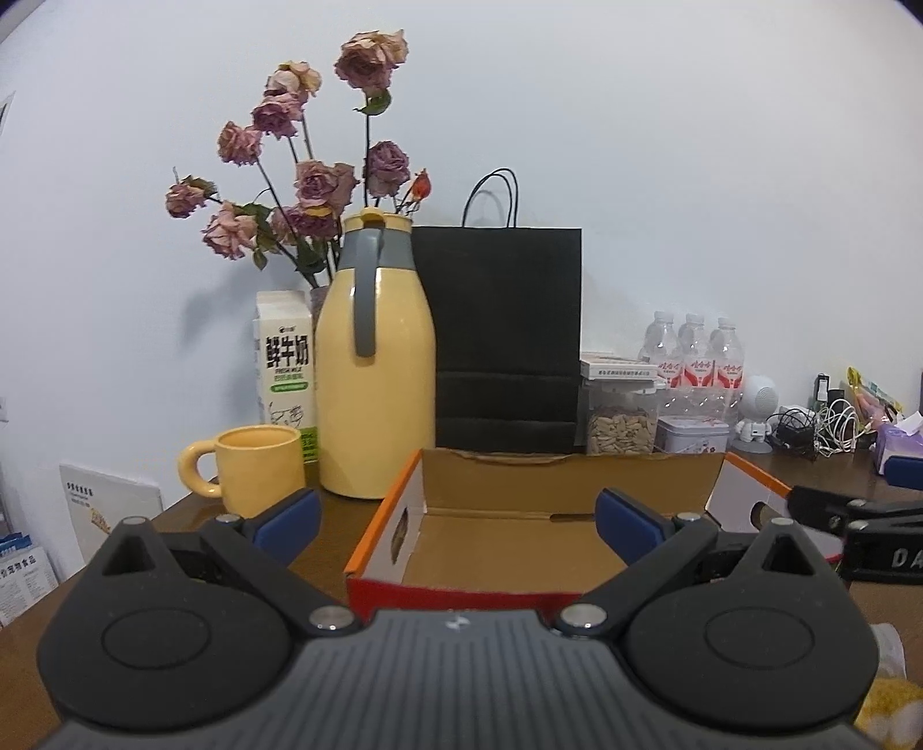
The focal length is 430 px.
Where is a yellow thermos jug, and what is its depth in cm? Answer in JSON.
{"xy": [375, 393], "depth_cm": 43.4}
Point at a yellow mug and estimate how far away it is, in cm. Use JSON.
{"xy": [254, 468], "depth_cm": 37.2}
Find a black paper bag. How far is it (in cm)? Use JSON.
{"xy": [508, 347], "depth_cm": 57.0}
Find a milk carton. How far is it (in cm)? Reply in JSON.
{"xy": [286, 358], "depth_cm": 52.5}
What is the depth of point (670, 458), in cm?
39.2
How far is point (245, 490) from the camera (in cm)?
37.4
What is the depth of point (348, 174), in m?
0.465
